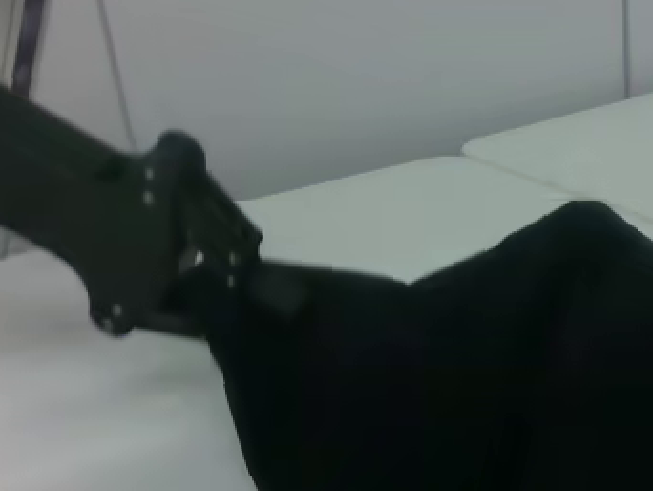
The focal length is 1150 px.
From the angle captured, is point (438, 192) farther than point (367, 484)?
Yes

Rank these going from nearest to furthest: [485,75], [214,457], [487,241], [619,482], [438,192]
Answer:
[619,482], [214,457], [487,241], [438,192], [485,75]

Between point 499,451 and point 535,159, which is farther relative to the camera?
point 535,159

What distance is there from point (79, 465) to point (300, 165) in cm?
41.2

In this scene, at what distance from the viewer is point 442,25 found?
84.3 centimetres

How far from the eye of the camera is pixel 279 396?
0.468 meters

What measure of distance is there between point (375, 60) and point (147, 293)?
15.73 inches

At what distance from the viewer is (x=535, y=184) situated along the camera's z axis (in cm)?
72.1

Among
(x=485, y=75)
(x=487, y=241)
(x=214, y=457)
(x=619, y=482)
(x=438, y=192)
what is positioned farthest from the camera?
(x=485, y=75)

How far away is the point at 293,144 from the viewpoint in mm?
827

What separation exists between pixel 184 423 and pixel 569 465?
0.539ft

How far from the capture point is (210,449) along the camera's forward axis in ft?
1.478

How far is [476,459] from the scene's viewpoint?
1.322 ft

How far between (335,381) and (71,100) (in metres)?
0.380

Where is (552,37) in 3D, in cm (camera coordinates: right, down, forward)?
(17.2, -15.8, 87.7)

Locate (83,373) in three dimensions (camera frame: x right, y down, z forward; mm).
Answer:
(-110, 59, 541)

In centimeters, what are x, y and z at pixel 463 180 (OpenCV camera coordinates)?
(8.9, -4.2, 75.0)

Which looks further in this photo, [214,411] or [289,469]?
[214,411]

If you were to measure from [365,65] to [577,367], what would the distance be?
1.400 feet

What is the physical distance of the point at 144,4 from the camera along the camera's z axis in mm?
772

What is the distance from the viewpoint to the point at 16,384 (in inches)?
21.28

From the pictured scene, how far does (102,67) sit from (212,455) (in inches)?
15.55

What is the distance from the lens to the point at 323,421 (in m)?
0.446
